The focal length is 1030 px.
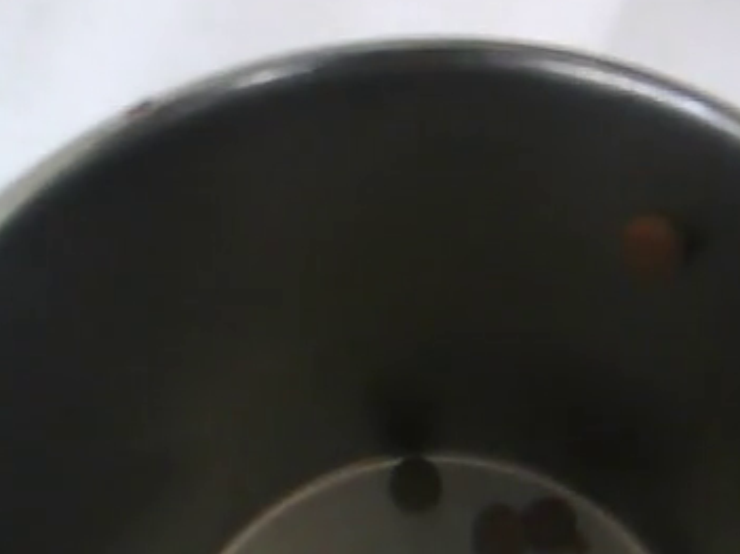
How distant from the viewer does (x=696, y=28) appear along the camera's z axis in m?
0.400

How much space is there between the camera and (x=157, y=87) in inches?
15.66

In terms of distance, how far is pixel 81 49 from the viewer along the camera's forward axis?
15.57 inches

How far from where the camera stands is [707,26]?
400 millimetres

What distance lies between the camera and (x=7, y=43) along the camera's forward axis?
0.395m

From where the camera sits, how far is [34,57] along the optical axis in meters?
0.396
